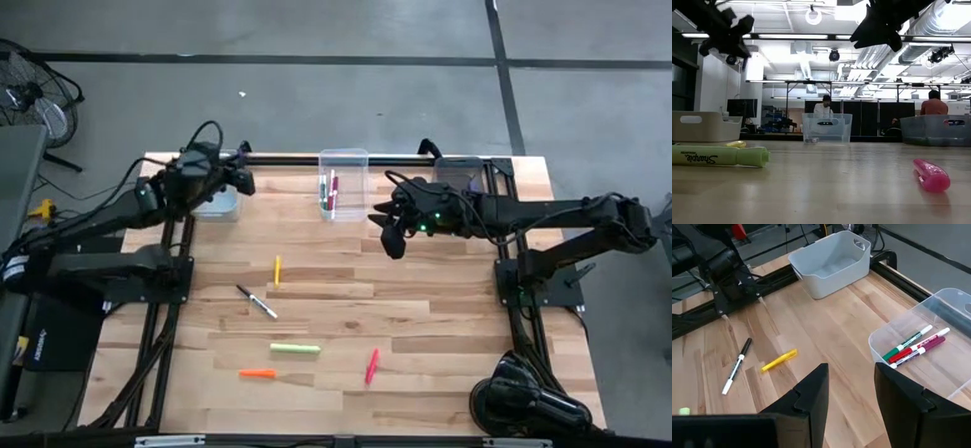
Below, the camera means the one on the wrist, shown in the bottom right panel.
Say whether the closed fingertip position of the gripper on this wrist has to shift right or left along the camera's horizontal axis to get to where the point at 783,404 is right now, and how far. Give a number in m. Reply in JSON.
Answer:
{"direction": "left", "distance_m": 0.030}

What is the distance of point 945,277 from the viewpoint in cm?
173.2

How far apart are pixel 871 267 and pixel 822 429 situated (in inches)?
21.37

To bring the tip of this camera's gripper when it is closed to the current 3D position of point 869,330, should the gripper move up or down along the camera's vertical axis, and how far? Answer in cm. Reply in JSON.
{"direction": "up", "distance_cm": 3.0}

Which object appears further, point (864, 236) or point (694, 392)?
point (864, 236)

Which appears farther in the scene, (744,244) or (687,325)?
(744,244)

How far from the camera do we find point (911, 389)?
7.1cm

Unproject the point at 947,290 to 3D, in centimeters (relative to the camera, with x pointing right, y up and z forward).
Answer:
(22.3, 8.1, 34.1)

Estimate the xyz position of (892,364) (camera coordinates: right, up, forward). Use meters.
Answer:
(0.127, -0.052, 0.352)

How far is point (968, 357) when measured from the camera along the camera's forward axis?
33.7 cm

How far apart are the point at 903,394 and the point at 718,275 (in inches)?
21.06

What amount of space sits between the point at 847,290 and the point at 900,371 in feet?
0.875

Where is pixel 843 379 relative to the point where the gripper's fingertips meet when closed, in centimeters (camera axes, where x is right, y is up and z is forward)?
(2.3, -6.1, 26.2)

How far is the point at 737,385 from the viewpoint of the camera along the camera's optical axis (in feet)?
1.374

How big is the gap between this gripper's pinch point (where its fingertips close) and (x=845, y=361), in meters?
0.289

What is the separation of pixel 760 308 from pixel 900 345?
38.3 cm

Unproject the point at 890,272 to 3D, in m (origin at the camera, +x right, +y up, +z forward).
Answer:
(0.183, 0.166, 0.518)

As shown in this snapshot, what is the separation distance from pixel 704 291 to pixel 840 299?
473 mm

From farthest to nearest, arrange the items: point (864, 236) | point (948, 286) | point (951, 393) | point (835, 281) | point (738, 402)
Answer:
point (864, 236)
point (948, 286)
point (835, 281)
point (738, 402)
point (951, 393)

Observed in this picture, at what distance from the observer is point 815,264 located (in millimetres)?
603

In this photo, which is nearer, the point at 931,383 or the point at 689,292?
the point at 931,383

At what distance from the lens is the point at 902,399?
0.068m

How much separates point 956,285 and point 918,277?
325 mm

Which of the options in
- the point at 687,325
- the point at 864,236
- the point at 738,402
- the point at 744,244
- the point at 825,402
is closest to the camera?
the point at 825,402

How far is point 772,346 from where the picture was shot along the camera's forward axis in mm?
465

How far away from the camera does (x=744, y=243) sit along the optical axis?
10.127ft

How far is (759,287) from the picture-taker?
1.939ft
